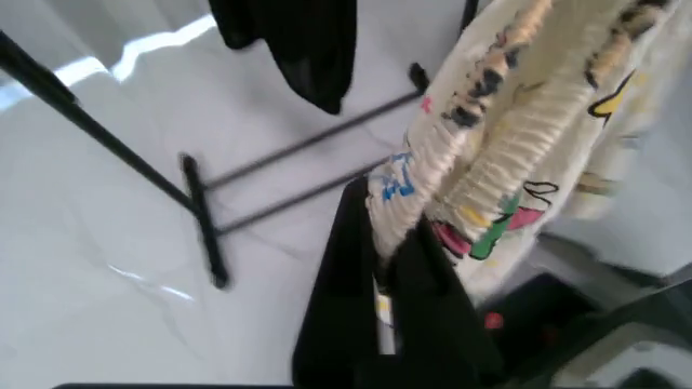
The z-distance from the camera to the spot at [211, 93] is 112.1 cm.
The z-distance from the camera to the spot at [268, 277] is 85.2 cm.
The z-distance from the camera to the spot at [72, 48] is 111.0 cm.
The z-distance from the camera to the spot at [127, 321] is 83.6 cm.
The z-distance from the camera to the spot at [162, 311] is 83.8 cm.
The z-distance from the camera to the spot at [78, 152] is 107.1 cm.
